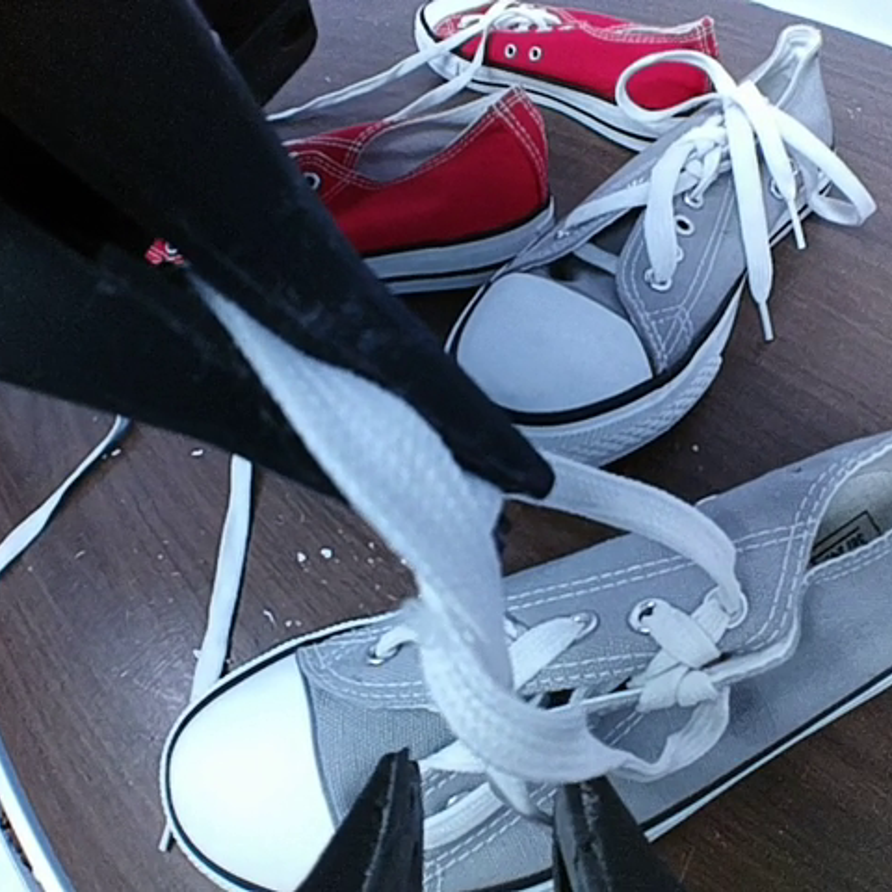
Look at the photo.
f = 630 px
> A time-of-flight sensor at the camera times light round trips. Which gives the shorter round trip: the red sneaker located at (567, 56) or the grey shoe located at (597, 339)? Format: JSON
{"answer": "the grey shoe"}
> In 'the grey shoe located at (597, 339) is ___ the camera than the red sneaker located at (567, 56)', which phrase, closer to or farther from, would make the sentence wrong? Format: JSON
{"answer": "farther from"}
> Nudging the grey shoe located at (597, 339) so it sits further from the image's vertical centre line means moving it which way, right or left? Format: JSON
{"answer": "right"}
